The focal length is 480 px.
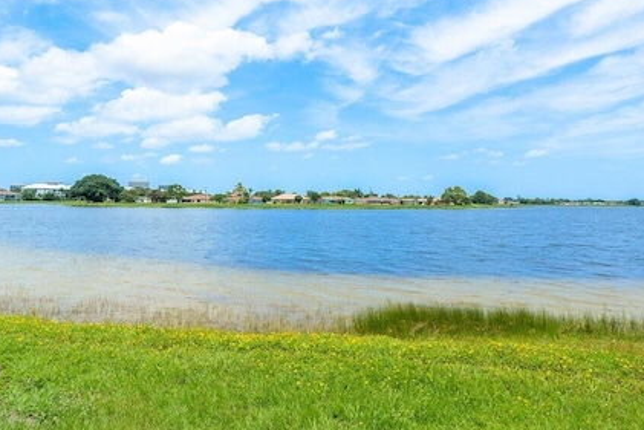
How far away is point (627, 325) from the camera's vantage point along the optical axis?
16.9 m

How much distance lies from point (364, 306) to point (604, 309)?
1086 cm

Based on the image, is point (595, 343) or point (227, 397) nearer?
point (227, 397)

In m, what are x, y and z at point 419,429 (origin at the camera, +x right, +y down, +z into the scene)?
(1.20, 2.58, 5.87)

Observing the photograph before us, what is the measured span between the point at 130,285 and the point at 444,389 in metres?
23.1

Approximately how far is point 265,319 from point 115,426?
520 inches

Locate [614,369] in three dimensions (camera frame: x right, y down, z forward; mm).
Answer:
(5568, 2956, 8750)

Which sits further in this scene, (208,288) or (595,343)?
(208,288)

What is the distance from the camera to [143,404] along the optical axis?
265 inches

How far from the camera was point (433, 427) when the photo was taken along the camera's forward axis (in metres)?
5.90

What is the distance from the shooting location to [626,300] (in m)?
23.1

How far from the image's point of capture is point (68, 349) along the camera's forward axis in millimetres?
9776

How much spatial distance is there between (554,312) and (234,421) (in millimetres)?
17889

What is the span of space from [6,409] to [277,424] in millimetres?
3342

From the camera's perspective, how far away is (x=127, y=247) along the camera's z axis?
5032 centimetres

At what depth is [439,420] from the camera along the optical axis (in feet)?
20.4

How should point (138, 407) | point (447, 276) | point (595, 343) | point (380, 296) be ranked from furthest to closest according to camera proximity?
1. point (447, 276)
2. point (380, 296)
3. point (595, 343)
4. point (138, 407)

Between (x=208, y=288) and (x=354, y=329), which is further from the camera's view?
(x=208, y=288)

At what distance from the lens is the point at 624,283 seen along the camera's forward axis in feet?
93.1

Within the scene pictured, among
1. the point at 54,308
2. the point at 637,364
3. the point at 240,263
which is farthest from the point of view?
the point at 240,263

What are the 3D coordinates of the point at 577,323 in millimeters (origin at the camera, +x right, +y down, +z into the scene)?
(9567, 4088, 17230)

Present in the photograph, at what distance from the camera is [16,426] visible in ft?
19.6

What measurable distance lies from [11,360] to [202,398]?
4127 mm
